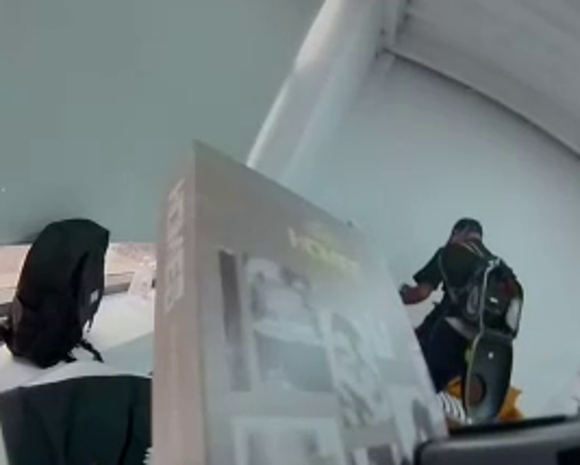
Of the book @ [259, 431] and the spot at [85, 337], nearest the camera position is the book @ [259, 431].
